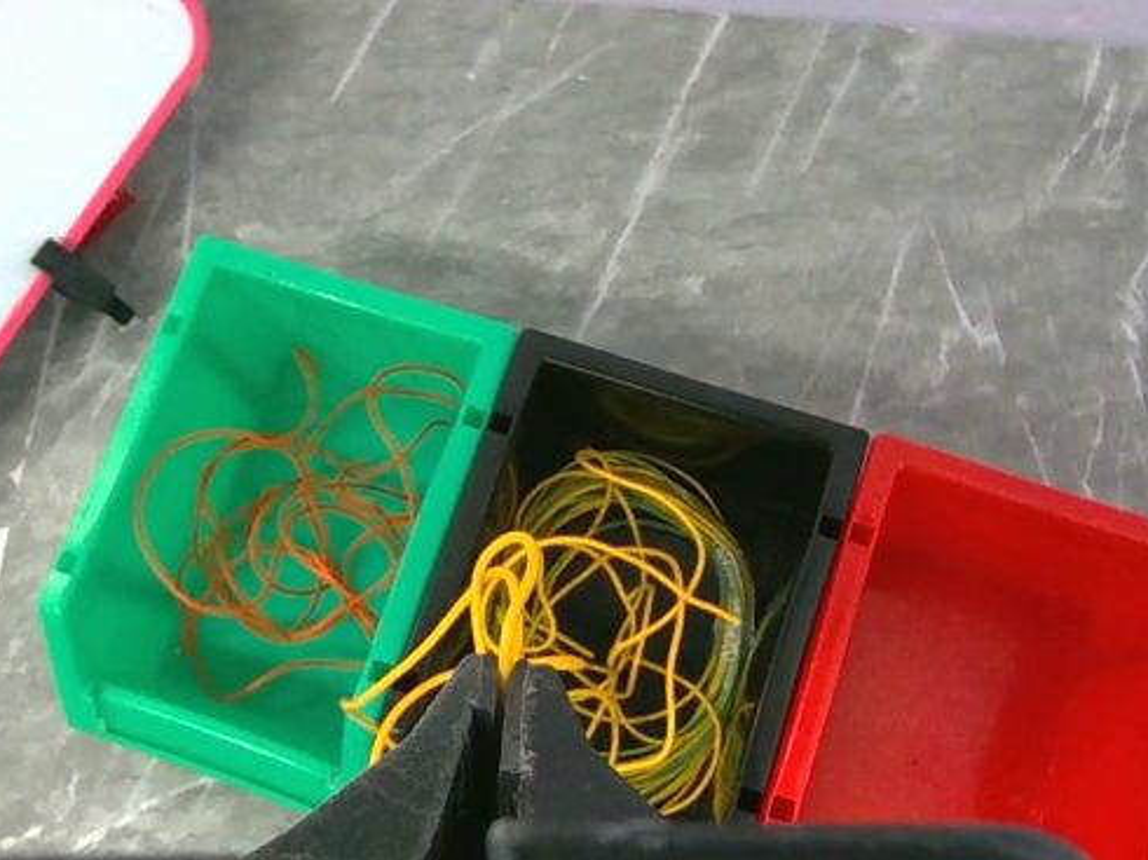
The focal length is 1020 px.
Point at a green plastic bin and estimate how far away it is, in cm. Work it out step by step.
Pixel: (261, 305)
Endpoints: (175, 761), (347, 280)
Size in pixels = √((347 - 175)² + (761 - 280)²) = 511 px
Real size ≈ 18.1 cm
Distance from the camera = focal length × real size / size in pixels = 1020 × 18.1 / 511 = 36.1 cm
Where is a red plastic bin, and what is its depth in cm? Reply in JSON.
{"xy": [1020, 643], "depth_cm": 38.8}
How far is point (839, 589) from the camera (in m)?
0.317
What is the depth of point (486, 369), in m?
0.341
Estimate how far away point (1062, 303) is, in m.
0.414
